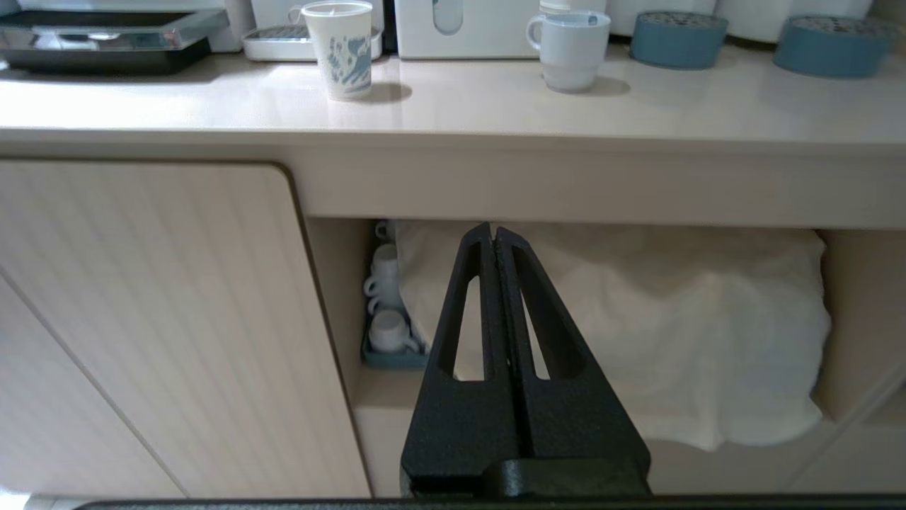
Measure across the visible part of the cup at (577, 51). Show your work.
Actual size ≈ 7.6 cm
Edges: (538, 51), (605, 51)
Size in the image = 605 - 538 = 67 px
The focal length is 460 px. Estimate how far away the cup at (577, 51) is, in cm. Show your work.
Depth = focal length * actual size / size in the image = 460 * 7.6 / 67 = 52.2 cm
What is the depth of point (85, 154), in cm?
49.3
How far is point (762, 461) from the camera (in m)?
0.838
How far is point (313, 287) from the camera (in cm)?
58.9
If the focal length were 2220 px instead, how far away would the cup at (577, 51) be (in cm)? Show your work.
Depth = focal length * actual size / size in the image = 2220 * 7.6 / 67 = 251.8 cm
